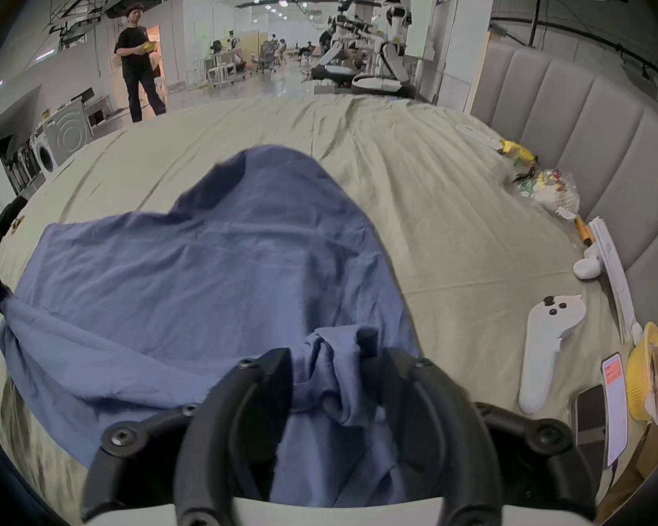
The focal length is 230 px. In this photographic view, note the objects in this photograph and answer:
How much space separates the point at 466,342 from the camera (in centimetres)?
16.2

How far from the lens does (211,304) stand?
0.18m

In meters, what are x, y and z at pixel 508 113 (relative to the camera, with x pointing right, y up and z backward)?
(0.561, 0.468, -0.451)

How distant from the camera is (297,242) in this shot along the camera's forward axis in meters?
0.21

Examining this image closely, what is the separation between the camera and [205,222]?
22.4 centimetres

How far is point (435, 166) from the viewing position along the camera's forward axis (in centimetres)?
33.1

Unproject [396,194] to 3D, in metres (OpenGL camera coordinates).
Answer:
(0.086, 0.088, -0.275)

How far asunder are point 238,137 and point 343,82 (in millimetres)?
3465

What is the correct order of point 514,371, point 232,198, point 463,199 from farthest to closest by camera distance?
point 463,199
point 232,198
point 514,371

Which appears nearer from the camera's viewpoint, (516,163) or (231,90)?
(516,163)

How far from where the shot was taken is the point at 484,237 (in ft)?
0.78

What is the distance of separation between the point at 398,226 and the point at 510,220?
193 mm

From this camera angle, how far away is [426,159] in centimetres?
34.4

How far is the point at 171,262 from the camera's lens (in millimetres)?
199

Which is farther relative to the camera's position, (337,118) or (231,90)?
(231,90)

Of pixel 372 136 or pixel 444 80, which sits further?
pixel 444 80

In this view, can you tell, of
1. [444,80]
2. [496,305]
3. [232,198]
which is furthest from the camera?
[444,80]

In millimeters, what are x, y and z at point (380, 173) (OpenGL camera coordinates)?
(74, 128, -303)

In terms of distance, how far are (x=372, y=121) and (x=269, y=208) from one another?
383 millimetres

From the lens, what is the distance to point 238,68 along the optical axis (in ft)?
13.19

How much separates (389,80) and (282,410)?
9.286ft

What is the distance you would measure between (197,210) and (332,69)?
3.79 meters

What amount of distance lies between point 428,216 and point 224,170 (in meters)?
0.25
